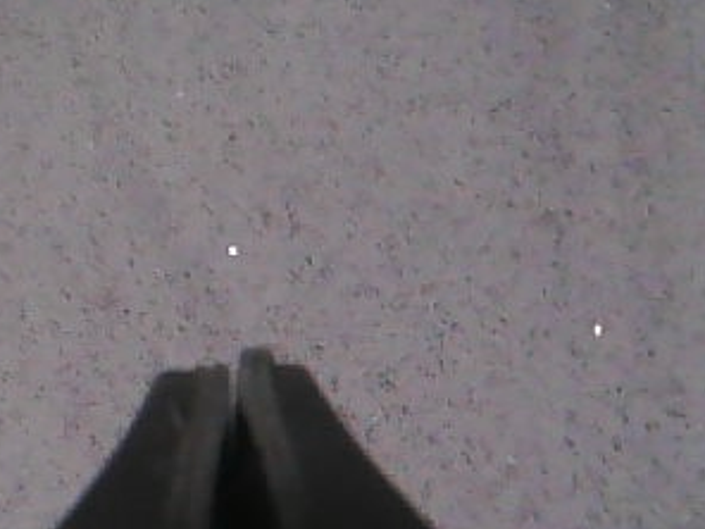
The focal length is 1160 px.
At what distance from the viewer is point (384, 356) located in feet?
1.552

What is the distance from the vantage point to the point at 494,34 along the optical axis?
0.549 m

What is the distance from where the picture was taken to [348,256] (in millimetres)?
503

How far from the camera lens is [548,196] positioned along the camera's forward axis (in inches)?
19.48

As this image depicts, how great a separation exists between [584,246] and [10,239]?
0.268 m

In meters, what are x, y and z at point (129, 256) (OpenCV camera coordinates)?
(-0.102, -0.003, 0.531)

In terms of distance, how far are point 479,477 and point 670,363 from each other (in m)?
0.081

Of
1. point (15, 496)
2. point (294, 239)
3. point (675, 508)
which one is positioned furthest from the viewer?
point (294, 239)

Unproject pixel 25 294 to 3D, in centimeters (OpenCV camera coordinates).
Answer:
(-15.2, 1.4, 53.4)

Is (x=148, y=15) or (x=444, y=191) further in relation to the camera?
(x=148, y=15)

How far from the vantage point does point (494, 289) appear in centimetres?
47.8

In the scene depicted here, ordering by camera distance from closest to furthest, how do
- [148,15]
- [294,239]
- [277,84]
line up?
[294,239] < [277,84] < [148,15]

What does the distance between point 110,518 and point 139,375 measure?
1.367 feet

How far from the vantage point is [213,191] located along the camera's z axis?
54.0cm

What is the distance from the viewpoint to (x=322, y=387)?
0.472 meters

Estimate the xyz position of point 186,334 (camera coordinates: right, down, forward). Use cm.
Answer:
(-7.1, 3.0, 50.1)

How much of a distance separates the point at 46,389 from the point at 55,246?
2.96 inches

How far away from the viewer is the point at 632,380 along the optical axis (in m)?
0.445

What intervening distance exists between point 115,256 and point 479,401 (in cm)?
18.4

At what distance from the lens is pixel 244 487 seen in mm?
110

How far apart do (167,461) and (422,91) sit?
0.456 m

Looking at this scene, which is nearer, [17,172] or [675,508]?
[675,508]

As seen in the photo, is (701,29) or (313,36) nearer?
(701,29)
